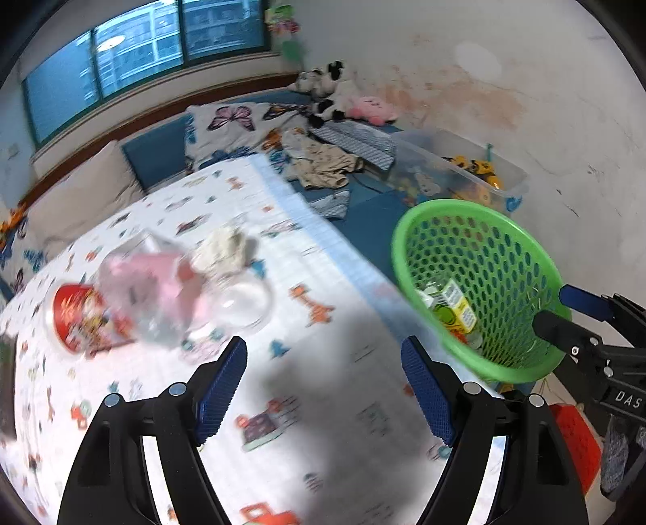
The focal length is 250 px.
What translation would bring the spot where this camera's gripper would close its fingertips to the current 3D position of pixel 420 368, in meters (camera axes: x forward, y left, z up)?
(-0.039, -0.040, -0.003)

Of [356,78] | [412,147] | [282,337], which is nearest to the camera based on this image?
[282,337]

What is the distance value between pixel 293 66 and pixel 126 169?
1.32 meters

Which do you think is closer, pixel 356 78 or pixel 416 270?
pixel 416 270

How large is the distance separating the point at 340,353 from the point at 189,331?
0.467 ft

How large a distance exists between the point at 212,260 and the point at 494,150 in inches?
37.02

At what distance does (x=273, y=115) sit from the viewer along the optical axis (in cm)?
96.4

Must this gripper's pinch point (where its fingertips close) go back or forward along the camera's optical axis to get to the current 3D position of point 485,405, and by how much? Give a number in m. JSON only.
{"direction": "back", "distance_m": 0.071}

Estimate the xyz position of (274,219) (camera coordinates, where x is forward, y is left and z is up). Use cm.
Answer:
(31.4, 6.2, 7.2)

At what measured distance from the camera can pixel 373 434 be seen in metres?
0.15

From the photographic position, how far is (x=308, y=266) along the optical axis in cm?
25.9

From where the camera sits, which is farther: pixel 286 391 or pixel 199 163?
pixel 199 163

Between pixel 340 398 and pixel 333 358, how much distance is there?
3.4 cm

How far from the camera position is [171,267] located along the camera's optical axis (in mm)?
197

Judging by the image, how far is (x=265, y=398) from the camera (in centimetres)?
17.2

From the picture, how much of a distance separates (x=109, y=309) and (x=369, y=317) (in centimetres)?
23.8

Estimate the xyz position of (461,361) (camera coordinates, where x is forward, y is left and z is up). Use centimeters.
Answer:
(17.9, -11.8, -7.3)

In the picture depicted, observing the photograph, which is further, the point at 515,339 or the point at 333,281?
the point at 515,339

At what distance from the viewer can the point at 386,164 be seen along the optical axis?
85.0 centimetres

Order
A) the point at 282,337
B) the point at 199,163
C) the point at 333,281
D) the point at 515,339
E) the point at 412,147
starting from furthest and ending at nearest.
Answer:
the point at 199,163 → the point at 412,147 → the point at 515,339 → the point at 333,281 → the point at 282,337

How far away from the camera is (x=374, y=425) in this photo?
15.6 centimetres

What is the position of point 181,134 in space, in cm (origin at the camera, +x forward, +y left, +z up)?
(86.4, 63.6, 63.6)

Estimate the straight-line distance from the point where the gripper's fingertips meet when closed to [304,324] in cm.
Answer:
8.6

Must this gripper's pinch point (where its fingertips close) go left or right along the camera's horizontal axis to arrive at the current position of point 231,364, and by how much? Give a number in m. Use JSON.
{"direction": "left", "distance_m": 0.037}

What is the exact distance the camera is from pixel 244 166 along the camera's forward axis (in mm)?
432

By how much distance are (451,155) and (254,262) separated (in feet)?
2.98

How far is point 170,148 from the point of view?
0.87 metres
